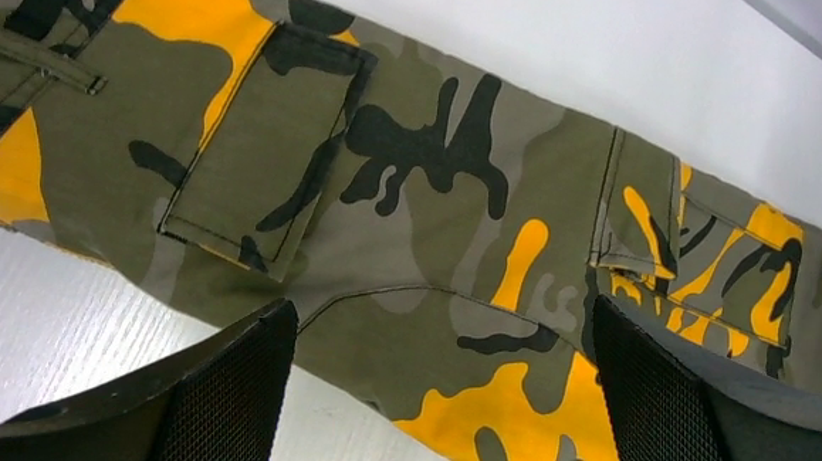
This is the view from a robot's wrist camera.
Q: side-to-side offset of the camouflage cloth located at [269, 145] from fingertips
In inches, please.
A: Left by 3.2 inches
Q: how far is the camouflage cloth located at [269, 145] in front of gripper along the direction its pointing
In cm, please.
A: 12.2 centimetres
